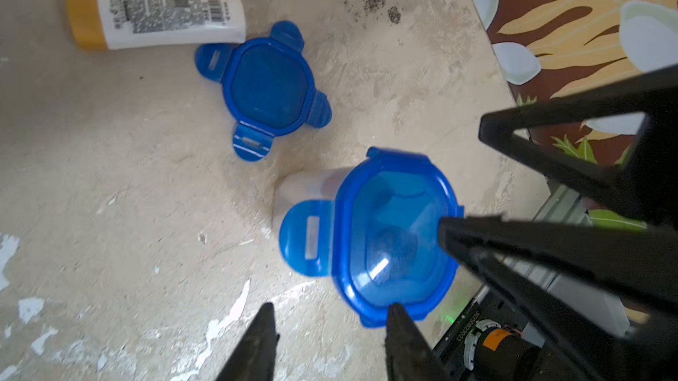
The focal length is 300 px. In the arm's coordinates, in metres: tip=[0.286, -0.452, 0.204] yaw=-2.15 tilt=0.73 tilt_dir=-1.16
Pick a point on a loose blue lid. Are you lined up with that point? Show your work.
Loose blue lid: pixel (266, 89)
Going straight down, the gripper lands at: (235, 238)
Error right in the picture ≈ 0.021 m
Error up in the picture ≈ 0.124 m
Picture right, in the arm's axes = (cos(yaw), sin(yaw)) = (cos(-2.15), sin(-2.15)) = (-0.547, -0.837)
Picture up, in the arm's axes = (-sin(yaw), cos(yaw)) = (0.837, -0.547)
Move = error right · picture right + error up · picture up = 0.021 · (-0.547, -0.837) + 0.124 · (0.837, -0.547) = (0.092, -0.085) m
Goal = tip + move = (0.286, -0.452) + (0.092, -0.085) = (0.378, -0.537) m
Length of the move = √(0.092² + (-0.085)²) = 0.125 m
Lined up (within 0.02 m)? 0.125 ≥ 0.02, so no
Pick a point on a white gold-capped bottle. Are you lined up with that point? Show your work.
White gold-capped bottle: pixel (154, 17)
Going straight down, the gripper lands at: (235, 238)
Error right in the picture ≈ -0.068 m
Error up in the picture ≈ 0.157 m
Picture right, in the arm's axes = (cos(yaw), sin(yaw)) = (cos(-2.15), sin(-2.15)) = (-0.547, -0.837)
Picture up, in the arm's axes = (-sin(yaw), cos(yaw)) = (0.837, -0.547)
Move = error right · picture right + error up · picture up = -0.068 · (-0.547, -0.837) + 0.157 · (0.837, -0.547) = (0.169, -0.029) m
Goal = tip + move = (0.286, -0.452) + (0.169, -0.029) = (0.455, -0.481) m
Length of the move = √(0.169² + (-0.029)²) = 0.171 m
Lined up (within 0.02 m)? 0.171 ≥ 0.02, so no
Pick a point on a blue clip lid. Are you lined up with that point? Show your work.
Blue clip lid: pixel (393, 229)
Going straight down, the gripper lands at: (235, 238)
Error right in the picture ≈ 0.055 m
Error up in the picture ≈ 0.019 m
Picture right, in the arm's axes = (cos(yaw), sin(yaw)) = (cos(-2.15), sin(-2.15)) = (-0.547, -0.837)
Picture up, in the arm's axes = (-sin(yaw), cos(yaw)) = (0.837, -0.547)
Move = error right · picture right + error up · picture up = 0.055 · (-0.547, -0.837) + 0.019 · (0.837, -0.547) = (-0.014, -0.056) m
Goal = tip + move = (0.286, -0.452) + (-0.014, -0.056) = (0.272, -0.508) m
Length of the move = √((-0.014)² + (-0.056)²) = 0.058 m
Lined up (within 0.02 m)? 0.058 ≥ 0.02, so no
